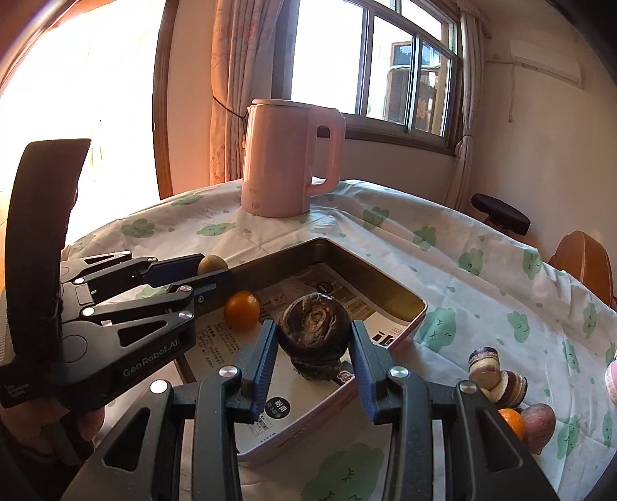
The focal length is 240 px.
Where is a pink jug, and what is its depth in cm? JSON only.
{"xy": [281, 134], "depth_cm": 35.0}
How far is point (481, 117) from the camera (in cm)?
153.2
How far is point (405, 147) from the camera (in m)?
1.474
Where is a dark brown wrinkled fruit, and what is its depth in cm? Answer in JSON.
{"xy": [316, 324], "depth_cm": 10.7}
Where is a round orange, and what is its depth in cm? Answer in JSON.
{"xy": [243, 308], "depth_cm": 19.8}
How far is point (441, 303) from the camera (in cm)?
25.6
